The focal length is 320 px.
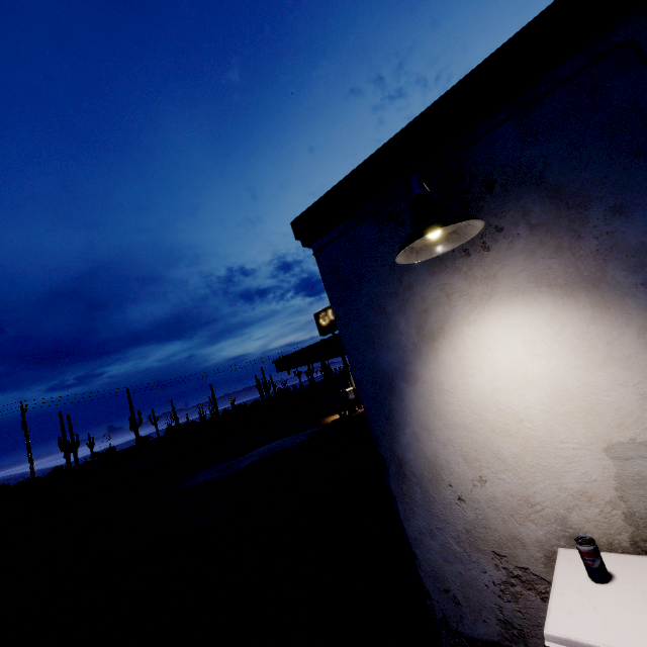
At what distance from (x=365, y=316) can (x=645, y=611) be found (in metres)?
2.05

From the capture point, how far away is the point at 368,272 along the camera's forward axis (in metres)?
2.56

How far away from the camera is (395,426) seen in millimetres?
2516

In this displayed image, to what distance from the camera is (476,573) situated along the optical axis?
86.5 inches

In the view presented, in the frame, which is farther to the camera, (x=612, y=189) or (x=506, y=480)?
(x=506, y=480)

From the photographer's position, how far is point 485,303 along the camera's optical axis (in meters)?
2.02

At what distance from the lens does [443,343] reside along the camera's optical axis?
2.22m

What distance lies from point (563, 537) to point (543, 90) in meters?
2.50

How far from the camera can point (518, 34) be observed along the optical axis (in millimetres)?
1734

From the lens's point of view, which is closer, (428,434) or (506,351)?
(506,351)

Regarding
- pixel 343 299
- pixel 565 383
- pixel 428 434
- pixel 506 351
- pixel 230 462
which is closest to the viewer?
pixel 565 383

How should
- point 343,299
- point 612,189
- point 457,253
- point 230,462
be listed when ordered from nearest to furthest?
point 612,189 < point 457,253 < point 343,299 < point 230,462

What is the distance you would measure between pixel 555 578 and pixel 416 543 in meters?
1.03

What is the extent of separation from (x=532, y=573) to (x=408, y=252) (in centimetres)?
209

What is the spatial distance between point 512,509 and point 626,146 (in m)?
2.09

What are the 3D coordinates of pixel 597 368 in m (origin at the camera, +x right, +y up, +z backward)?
(1.44, -0.24, -1.70)

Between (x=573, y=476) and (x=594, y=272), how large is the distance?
3.69 ft

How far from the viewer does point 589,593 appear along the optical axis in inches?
59.6

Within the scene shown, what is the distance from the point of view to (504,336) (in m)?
1.97

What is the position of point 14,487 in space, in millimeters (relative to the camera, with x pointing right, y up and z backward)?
(-36039, -19170, -37750)

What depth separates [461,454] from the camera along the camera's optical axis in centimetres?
220

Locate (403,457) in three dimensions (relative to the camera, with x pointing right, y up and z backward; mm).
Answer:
(619, -1032, -2492)

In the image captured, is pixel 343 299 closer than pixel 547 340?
No
